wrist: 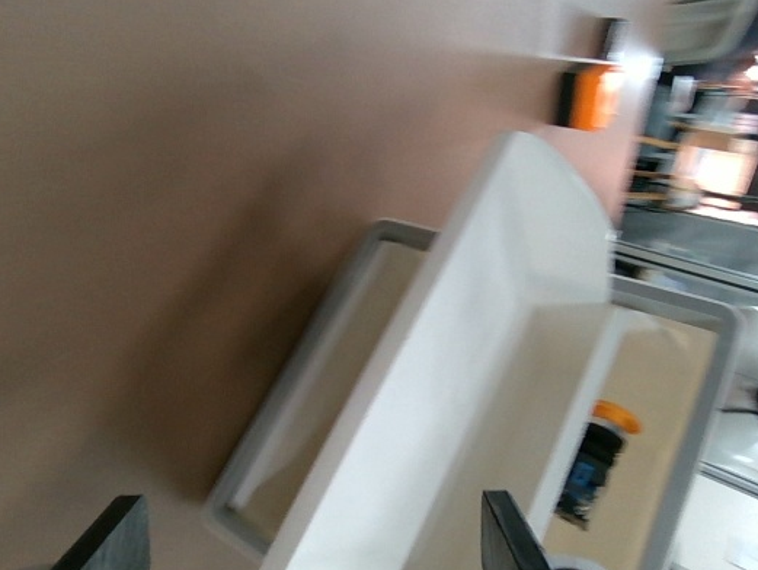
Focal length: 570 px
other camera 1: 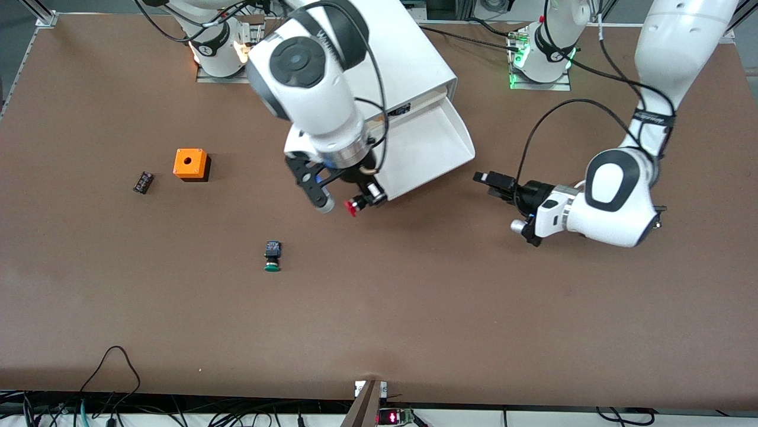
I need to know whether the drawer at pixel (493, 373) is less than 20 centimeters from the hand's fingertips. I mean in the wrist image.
no
